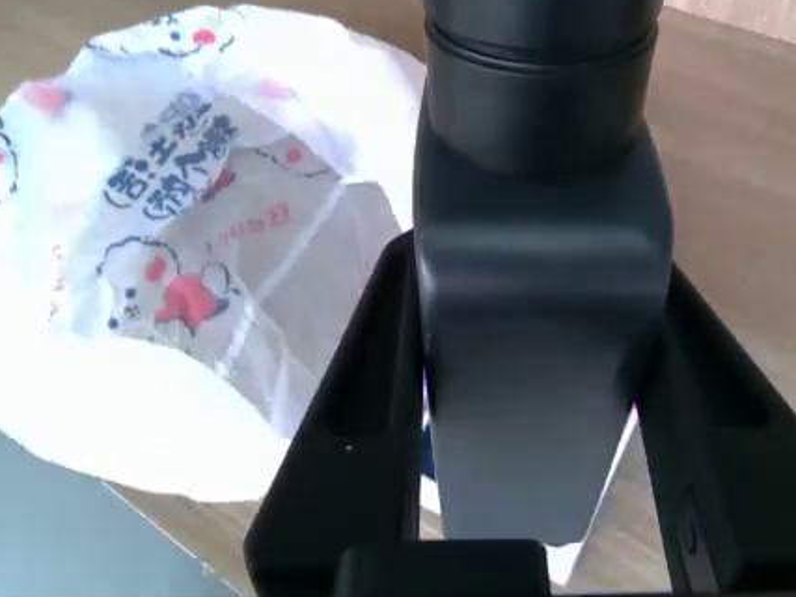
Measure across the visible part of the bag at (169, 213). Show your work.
Physical span ≈ 27.8 cm
Opposite edges: (39, 454), (279, 11)
Span in pixels = sqrt((279 - 39)^2 + (454 - 11)^2) = 504 px
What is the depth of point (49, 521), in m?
1.10
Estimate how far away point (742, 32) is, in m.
0.42
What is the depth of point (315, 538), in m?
0.07
